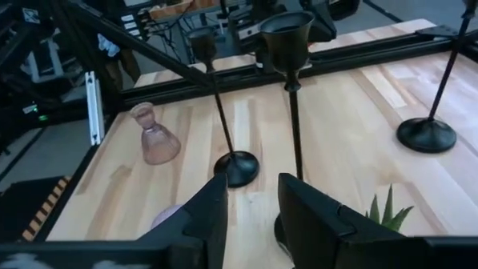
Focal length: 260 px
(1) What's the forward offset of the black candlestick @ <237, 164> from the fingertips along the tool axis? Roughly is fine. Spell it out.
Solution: twenty-four centimetres
